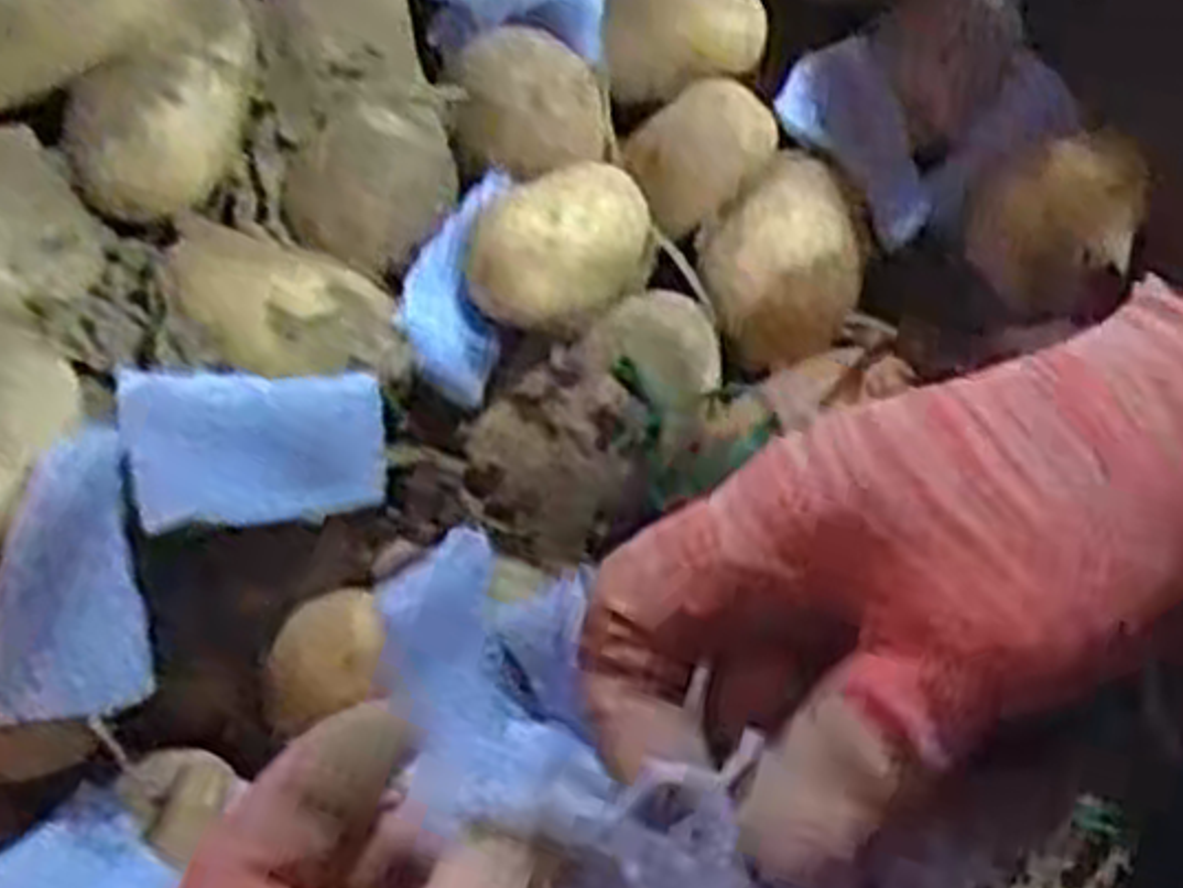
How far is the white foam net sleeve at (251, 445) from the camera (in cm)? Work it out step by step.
Edges: (124, 455), (385, 438)
Actual span ≈ 9.3 cm
Span in the image = √((385 - 124)² + (455 - 438)²) = 262 px
Focal length ≈ 1730 px
Depth = focal length × actual span / span in the image = 1730 × 9.3 / 262 = 61.4 cm
